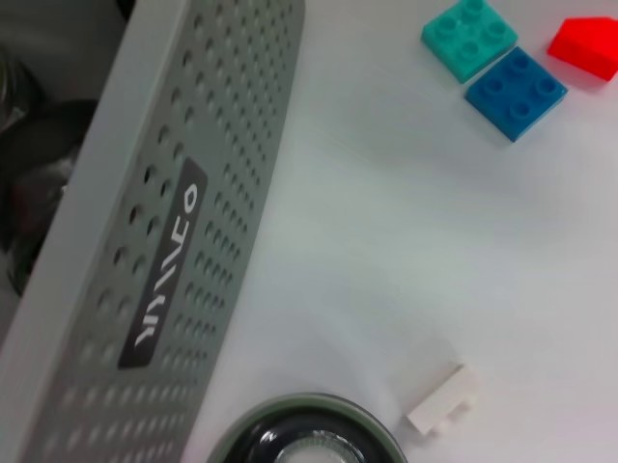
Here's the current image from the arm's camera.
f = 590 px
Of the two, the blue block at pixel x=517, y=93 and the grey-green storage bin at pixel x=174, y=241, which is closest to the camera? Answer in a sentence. Looking at the blue block at pixel x=517, y=93 and the grey-green storage bin at pixel x=174, y=241, what sits nearer the lens is the grey-green storage bin.
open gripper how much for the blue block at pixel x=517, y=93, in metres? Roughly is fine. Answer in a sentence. The real width of the blue block at pixel x=517, y=93 is roughly 0.03 m.
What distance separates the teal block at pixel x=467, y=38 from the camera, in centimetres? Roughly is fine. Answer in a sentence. From the viewpoint of this photo, the teal block at pixel x=467, y=38 is 28 cm away.
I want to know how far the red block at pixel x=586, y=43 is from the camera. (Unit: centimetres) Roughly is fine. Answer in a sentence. Along the camera's viewing axis, the red block at pixel x=586, y=43 is 26 cm out.
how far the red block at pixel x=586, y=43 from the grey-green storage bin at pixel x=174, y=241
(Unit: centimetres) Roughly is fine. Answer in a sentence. The straight-line distance between the red block at pixel x=586, y=43 and the grey-green storage bin at pixel x=174, y=241 is 21 cm.
